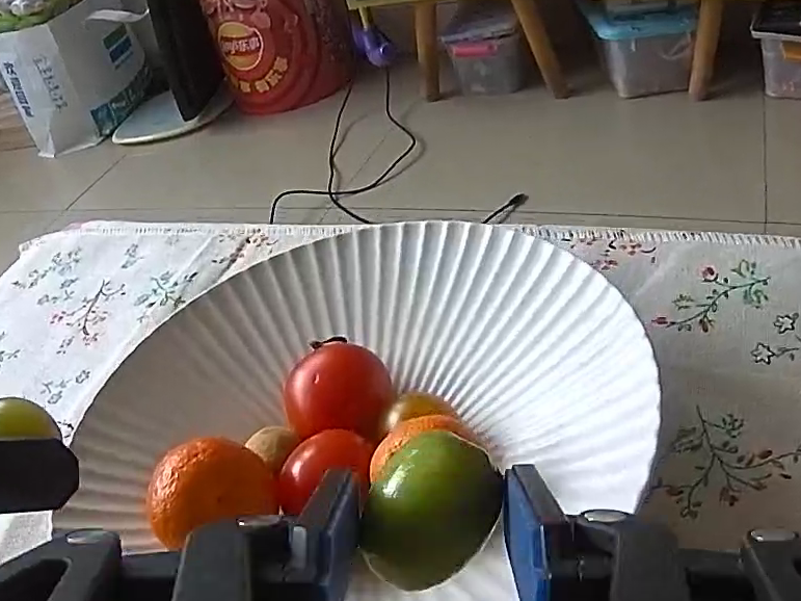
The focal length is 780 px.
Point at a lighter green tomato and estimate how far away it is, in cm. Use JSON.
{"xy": [431, 511], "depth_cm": 13.3}
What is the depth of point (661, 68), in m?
1.091
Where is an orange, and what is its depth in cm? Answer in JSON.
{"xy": [213, 495], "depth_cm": 21.7}
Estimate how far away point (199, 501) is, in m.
0.215
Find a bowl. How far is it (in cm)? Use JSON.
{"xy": [488, 266], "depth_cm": 29.1}
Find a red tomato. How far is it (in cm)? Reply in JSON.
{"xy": [338, 391], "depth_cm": 25.8}
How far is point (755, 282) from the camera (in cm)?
29.9
